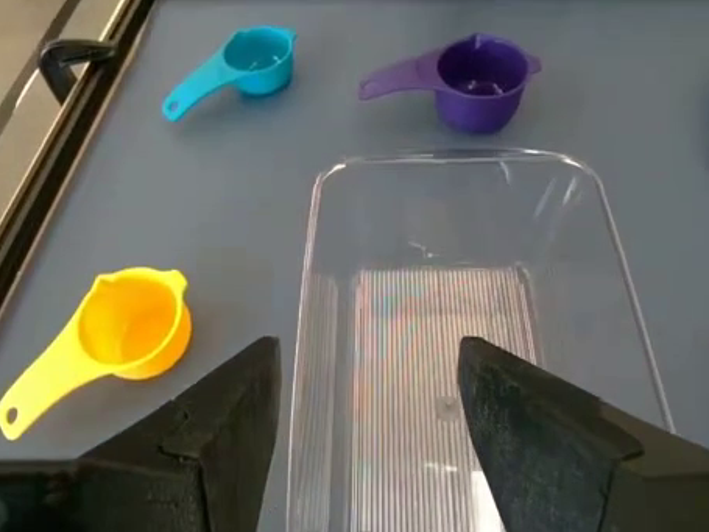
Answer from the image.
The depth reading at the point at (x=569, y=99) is 448 mm.
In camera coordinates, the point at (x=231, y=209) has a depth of 405 mm.
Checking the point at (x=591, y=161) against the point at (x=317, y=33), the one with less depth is the point at (x=591, y=161).
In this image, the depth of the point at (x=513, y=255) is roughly 366 mm.
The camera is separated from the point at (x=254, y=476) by 82 mm.
